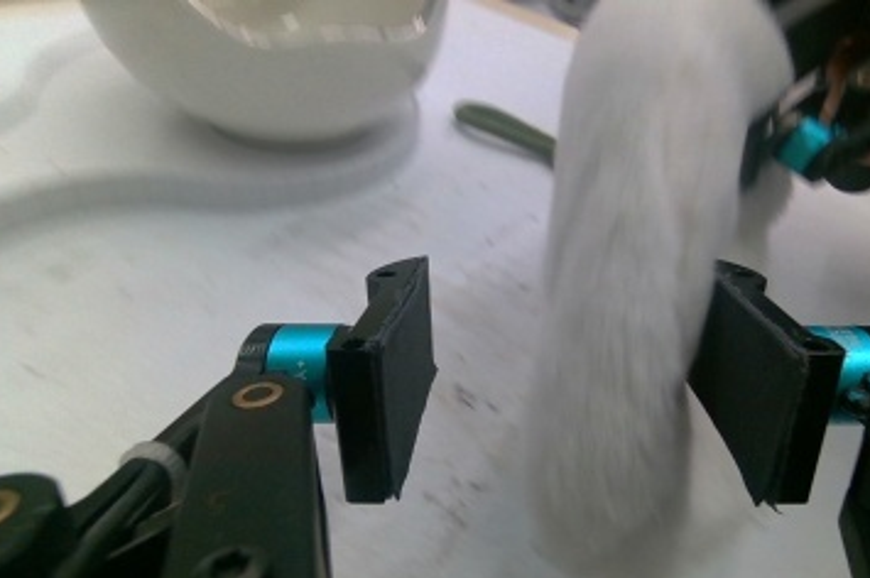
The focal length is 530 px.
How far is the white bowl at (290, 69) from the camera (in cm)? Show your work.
Real span ≈ 11.0 cm
Opposite edges: (128, 71), (425, 71)
Span in the image = 425 − 128 = 297 px
Distance from the camera = focal length × real span / span in the image = 530 × 11.0 / 297 = 19.6 cm
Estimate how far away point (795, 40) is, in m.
0.188
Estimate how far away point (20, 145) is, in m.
0.196
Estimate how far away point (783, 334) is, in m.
0.080
